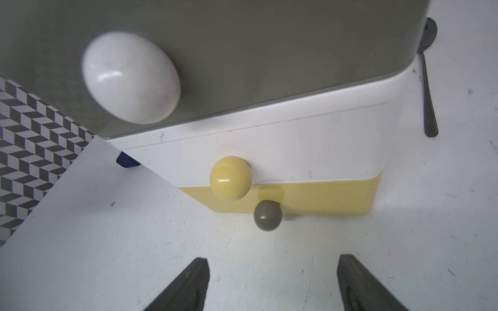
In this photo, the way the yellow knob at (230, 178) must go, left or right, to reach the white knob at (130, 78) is left.
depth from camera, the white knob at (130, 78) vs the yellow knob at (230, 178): closer
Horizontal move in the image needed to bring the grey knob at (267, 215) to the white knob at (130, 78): left.
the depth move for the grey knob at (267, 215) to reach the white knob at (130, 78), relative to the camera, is closer
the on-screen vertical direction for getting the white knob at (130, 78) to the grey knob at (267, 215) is down
